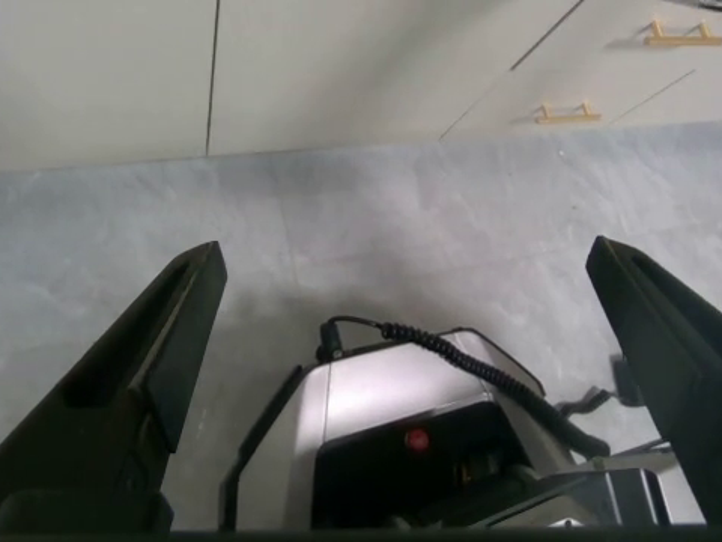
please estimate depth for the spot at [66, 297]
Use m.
0.723 m.
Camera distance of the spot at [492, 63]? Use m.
Estimated at 0.684 m.
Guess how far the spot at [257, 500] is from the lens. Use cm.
Estimated at 53.6 cm.
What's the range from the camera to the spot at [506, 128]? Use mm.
I'd say 1020 mm.
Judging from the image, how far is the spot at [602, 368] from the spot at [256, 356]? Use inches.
Best guess: 29.3 in.
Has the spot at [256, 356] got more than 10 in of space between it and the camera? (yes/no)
yes
